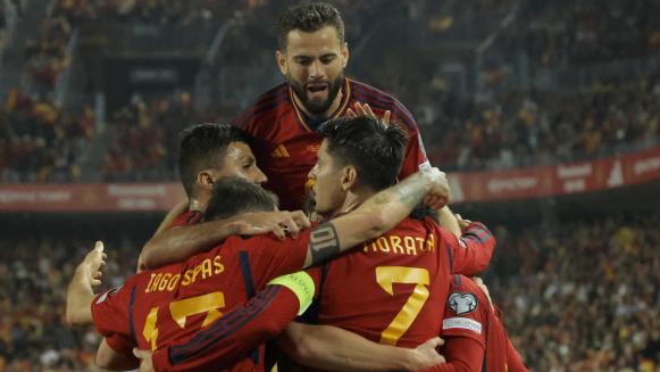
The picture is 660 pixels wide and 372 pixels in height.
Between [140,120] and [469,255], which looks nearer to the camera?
[469,255]

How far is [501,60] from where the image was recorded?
2096 inches

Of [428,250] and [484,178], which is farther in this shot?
[484,178]

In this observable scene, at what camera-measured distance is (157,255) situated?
30.4 feet

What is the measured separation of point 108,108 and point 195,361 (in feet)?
151

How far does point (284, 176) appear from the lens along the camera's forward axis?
11.9 m

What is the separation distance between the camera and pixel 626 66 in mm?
47576

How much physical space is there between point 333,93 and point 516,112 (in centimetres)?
3906

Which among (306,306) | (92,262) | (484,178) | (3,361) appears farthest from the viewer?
(484,178)

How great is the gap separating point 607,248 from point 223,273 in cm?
3347

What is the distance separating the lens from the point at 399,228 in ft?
30.3

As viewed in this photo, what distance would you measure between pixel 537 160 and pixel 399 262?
1530 inches

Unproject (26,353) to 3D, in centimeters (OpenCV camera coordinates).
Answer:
(-598, 329, 4014)

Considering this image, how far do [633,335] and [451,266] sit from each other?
2322cm

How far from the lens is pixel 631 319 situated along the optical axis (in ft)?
111

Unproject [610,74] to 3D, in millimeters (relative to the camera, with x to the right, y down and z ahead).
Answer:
(6626, -2629, 48107)

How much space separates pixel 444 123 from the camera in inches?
2023

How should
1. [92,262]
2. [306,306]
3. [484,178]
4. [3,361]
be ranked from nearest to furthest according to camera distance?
[306,306]
[92,262]
[3,361]
[484,178]

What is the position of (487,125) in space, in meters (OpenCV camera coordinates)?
(3.88, -1.48, 50.10)

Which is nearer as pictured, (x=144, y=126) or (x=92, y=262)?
(x=92, y=262)

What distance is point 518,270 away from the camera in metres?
44.8

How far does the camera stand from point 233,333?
8.19 metres

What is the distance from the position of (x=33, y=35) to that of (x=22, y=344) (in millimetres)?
15056
